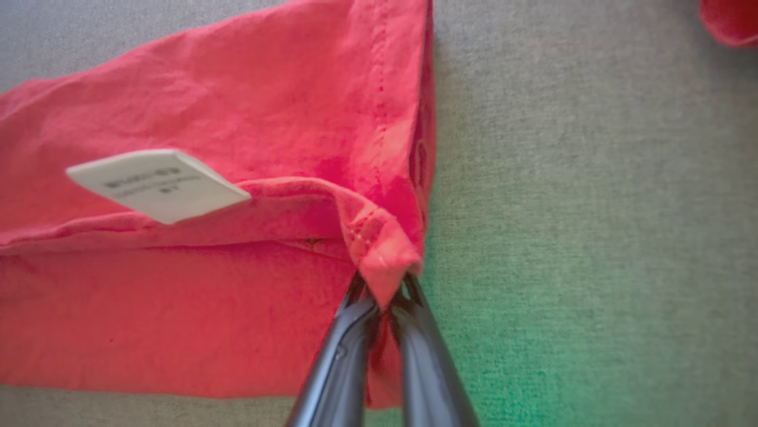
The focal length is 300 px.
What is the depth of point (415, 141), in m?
0.089
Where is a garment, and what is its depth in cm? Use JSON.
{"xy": [180, 309], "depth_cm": 11.4}
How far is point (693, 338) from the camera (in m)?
0.081
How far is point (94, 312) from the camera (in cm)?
12.3
